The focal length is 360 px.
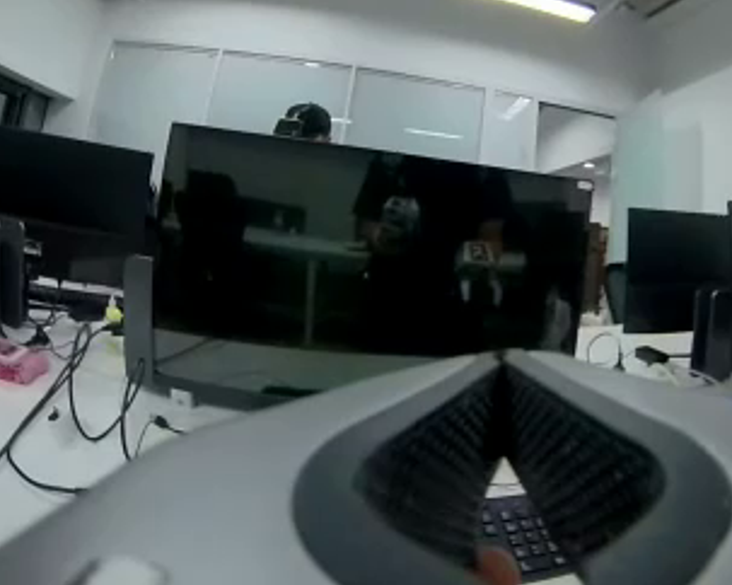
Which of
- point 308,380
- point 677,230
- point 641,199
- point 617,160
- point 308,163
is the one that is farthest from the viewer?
point 617,160

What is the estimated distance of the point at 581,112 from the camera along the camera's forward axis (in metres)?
2.63

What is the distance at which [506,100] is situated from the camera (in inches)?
102.81

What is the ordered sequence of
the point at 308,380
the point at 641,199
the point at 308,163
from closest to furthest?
the point at 308,163 < the point at 308,380 < the point at 641,199

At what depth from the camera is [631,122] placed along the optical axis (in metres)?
2.24

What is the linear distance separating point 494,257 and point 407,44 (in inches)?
112.62

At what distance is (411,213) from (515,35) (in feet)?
10.26

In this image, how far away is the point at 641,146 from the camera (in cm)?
215.6

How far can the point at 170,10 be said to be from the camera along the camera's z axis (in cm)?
261.9

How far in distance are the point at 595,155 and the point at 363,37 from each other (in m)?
2.45

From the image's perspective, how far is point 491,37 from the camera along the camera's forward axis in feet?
8.13

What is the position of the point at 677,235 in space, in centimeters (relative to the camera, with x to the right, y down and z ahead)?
(85.5, -11.0, 77.3)

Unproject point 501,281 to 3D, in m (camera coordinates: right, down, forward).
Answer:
(0.180, -0.009, 0.478)

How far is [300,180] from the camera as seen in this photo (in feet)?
1.52

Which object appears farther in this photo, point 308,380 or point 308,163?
point 308,380

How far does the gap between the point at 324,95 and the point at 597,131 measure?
2.57 m

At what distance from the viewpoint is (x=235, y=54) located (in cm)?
267.1

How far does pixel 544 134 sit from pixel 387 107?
1.48 m

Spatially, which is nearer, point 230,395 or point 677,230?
point 230,395

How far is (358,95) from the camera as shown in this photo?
2684mm

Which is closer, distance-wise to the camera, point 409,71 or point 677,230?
point 677,230

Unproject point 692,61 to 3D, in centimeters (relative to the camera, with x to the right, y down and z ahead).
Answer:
(267.0, -183.5, 180.6)

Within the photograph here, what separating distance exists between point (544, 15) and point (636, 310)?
10.159ft
